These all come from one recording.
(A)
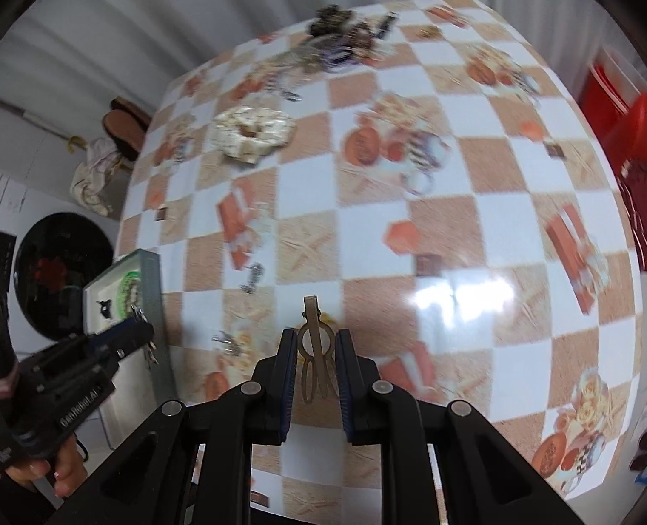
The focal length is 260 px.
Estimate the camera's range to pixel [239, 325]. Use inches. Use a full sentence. From where the picture was taken, pixel [239, 325] is about 10 inches away.
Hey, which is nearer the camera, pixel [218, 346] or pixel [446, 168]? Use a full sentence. Of pixel [218, 346] and pixel [446, 168], the camera is closer to pixel [446, 168].
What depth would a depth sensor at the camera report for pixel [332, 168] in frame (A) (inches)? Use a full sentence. Judging by eye, pixel [332, 168] in frame (A) is 10 inches from the camera.
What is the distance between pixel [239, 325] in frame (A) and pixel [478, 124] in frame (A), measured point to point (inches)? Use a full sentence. In the real scene, pixel [239, 325] in frame (A) and pixel [478, 124] in frame (A) are separated by 13 inches, point to point.
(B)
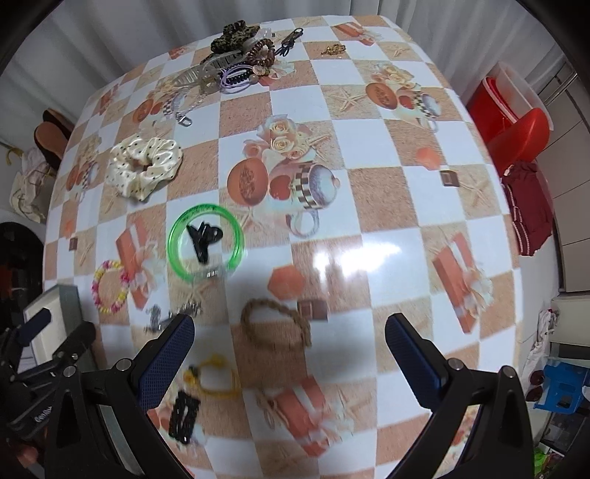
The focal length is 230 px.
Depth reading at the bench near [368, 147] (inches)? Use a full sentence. Relative to the camera, the bench near [368, 147] sits at a depth of 8 inches.
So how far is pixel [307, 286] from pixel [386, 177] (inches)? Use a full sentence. The 3D distance between pixel [307, 286] and pixel [386, 177] comes to 5 inches.
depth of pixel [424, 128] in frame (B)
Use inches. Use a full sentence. Pixel [424, 128] in frame (B) sits 8 inches from the camera.
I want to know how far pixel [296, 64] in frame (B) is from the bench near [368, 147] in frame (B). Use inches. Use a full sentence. Pixel [296, 64] in frame (B) and the bench near [368, 147] in frame (B) sit about 7 inches from each other.
